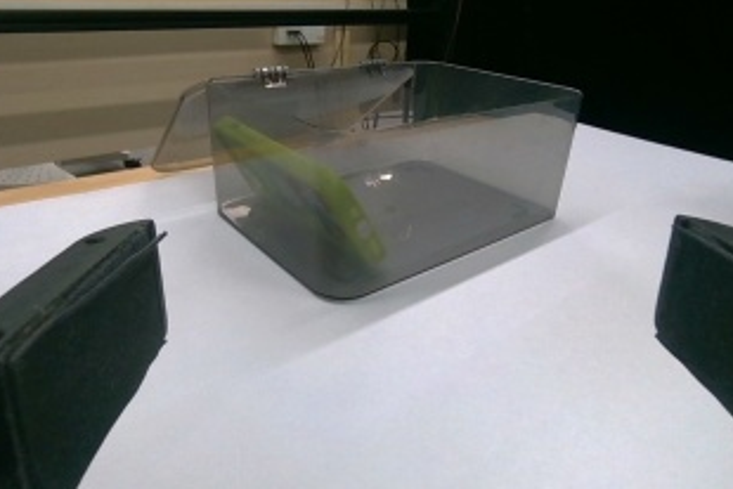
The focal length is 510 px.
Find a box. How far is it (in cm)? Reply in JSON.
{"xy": [391, 164], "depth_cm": 26.4}
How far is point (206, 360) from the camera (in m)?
0.236
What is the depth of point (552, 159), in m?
0.363
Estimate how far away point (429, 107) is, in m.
0.484
